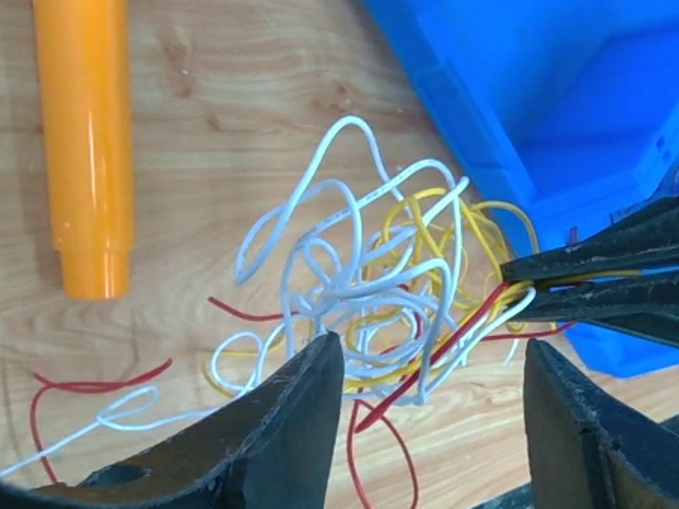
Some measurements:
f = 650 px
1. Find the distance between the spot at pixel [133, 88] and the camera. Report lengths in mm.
Approximately 314 mm.
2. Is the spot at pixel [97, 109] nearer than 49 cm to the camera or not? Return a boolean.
True
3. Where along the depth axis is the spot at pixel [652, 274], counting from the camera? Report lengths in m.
Depth: 0.170 m.
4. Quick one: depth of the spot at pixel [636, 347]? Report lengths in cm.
I'd estimate 44.0 cm.
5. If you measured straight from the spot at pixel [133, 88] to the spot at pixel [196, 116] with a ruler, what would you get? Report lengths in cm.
roughly 3.1 cm
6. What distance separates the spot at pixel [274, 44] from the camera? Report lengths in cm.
The depth is 34.9 cm.
